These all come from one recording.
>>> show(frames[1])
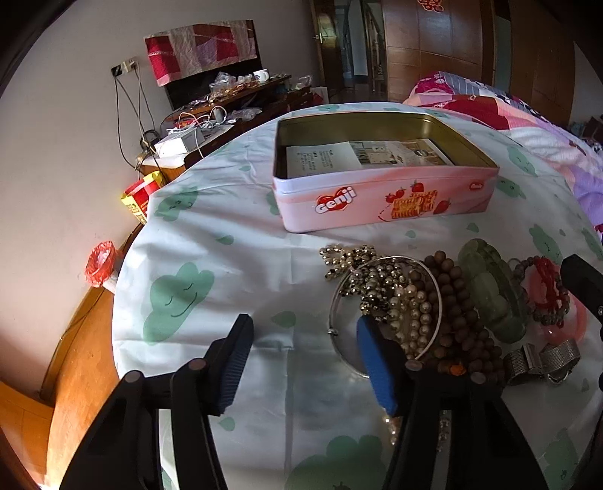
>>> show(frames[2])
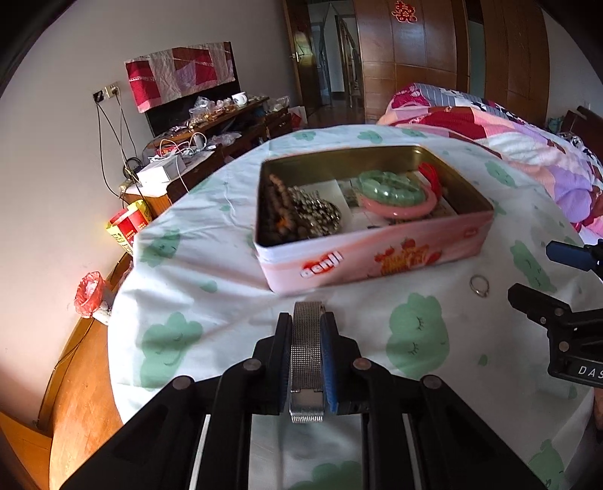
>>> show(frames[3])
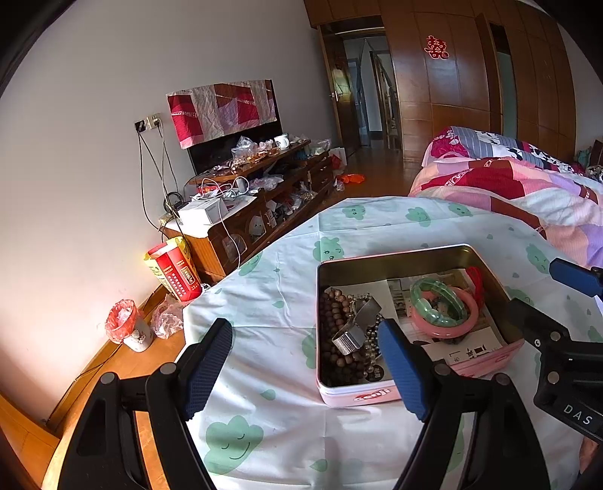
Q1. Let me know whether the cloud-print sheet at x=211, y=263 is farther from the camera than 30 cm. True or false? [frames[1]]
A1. False

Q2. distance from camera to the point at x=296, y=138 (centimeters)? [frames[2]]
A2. 38.8

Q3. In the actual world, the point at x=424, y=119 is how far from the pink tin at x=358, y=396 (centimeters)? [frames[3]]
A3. 312.2

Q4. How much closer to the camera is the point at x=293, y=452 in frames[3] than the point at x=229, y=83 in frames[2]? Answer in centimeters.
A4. 121.4

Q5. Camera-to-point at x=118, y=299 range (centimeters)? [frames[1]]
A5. 16.7

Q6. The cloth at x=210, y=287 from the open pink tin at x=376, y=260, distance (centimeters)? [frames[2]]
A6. 13.1

